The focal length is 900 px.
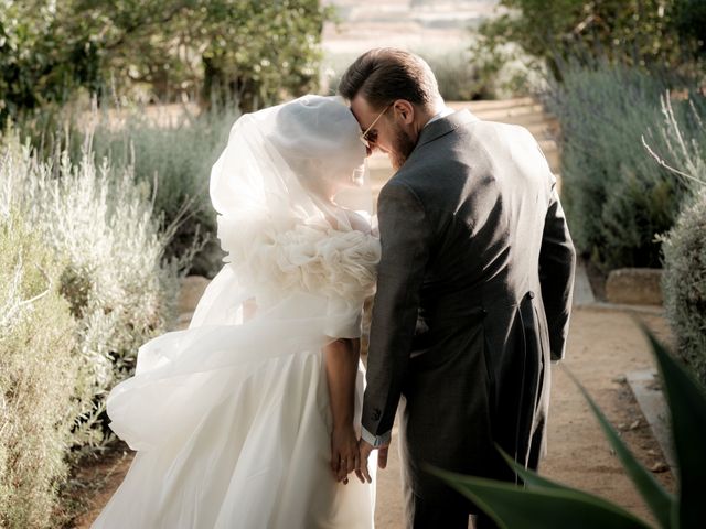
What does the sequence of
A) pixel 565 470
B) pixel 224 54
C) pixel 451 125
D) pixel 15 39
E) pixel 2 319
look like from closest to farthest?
pixel 451 125
pixel 2 319
pixel 565 470
pixel 15 39
pixel 224 54

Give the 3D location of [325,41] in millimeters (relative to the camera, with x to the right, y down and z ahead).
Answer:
(-697, -5763, 23219)

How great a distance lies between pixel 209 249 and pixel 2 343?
12.7 feet

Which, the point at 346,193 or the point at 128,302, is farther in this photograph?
the point at 128,302

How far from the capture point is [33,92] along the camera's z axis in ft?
24.0

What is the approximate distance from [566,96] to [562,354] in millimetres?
6191

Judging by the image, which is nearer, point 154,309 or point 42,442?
point 42,442

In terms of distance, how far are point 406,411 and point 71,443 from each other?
1646 millimetres

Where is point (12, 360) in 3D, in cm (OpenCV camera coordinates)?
(-110, 31, 290)

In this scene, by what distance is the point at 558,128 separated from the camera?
1084 cm

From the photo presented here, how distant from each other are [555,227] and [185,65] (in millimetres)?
7775

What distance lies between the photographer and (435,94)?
2.32 meters

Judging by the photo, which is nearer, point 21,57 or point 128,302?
point 128,302

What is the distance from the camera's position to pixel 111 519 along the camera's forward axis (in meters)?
2.61

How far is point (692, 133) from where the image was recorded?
21.4 ft

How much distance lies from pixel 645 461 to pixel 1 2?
5.46m

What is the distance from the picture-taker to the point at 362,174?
2418 millimetres

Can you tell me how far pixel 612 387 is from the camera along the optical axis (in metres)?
4.93

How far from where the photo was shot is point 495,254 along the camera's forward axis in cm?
223

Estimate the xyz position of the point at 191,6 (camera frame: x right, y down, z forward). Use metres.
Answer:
(-1.55, -2.49, 8.65)

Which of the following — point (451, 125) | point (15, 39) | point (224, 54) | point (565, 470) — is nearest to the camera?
point (451, 125)

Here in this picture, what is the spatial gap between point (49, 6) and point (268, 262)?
6115 millimetres

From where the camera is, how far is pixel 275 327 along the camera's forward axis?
92.1 inches
